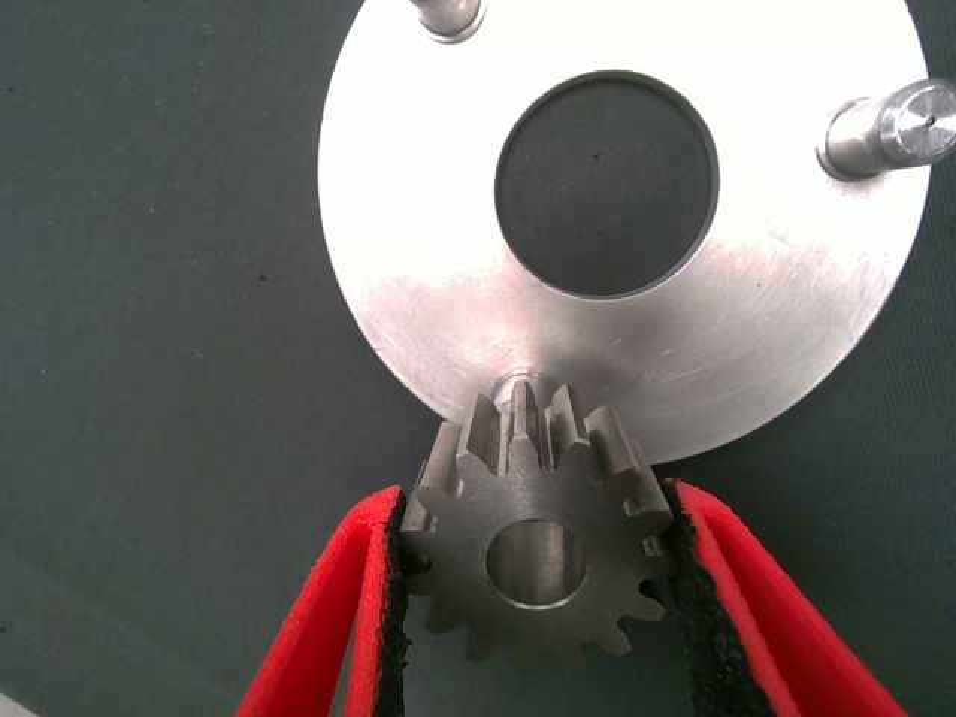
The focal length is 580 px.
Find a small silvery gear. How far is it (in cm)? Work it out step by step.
Position in the image: (535, 516)
Edges: (404, 514), (661, 530)
Size in pixels = sqrt((661 - 404)**2 + (530 - 514)**2) = 257 px
Physical size ~ 3.8 cm
Depth = focal length * physical size / size in pixels = 580 * 3.8 / 257 = 8.6 cm
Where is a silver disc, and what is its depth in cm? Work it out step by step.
Position in the image: (702, 354)
Edges: (324, 231), (914, 231)
Size in pixels = 914 - 324 = 590 px
Physical size ~ 13.4 cm
Depth = focal length * physical size / size in pixels = 580 * 13.4 / 590 = 13.2 cm
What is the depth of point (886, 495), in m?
0.148
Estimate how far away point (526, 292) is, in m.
0.139
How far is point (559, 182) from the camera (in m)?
0.137
